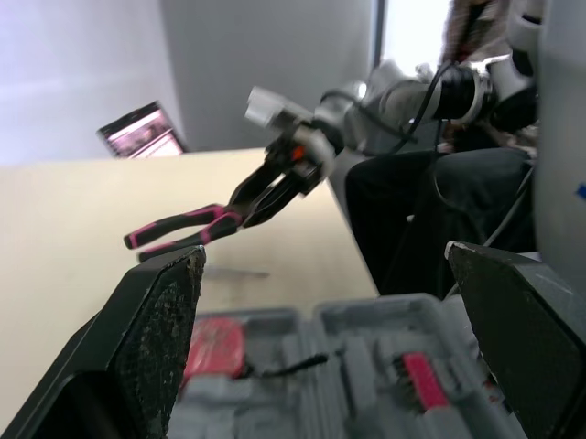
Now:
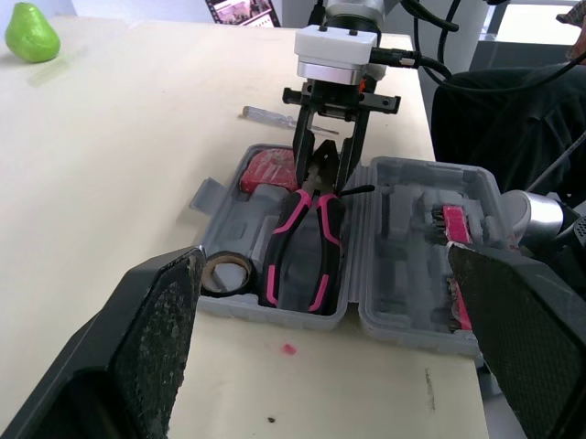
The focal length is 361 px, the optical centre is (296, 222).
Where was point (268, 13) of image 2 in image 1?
[170, 133]
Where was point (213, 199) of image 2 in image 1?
hidden
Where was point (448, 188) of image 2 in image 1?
[399, 325]
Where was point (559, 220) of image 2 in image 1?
hidden
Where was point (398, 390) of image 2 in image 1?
out of view
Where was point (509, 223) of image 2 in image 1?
[476, 365]
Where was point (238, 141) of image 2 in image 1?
hidden
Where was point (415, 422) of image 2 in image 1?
out of view
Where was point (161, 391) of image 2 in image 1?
on the gripper
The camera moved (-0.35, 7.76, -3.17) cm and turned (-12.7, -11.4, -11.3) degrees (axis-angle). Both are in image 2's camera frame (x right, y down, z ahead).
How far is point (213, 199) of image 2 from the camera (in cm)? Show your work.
Same point in image 1: hidden, so can't triangulate
Depth by eye ≈ 33.7 cm
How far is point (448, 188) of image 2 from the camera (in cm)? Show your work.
Same point in image 1: (399, 325)
Lens distortion: small
With the camera's turn undone = (399, 325) rotated by (12.7, 11.4, 11.3) degrees = (460, 273)
Parallax in y = 273 − 188 = 85 px
Pixels from centre = 273 − 222 = 51 px
Depth = (focal length × move down − pixels from centre × move ahead) / parallax = (361 × 7.76 − 51 × (-3.17)) / 85 = (2801.36 − (-161.67)) / 85 = 2963.03 / 85 = 34.9 cm
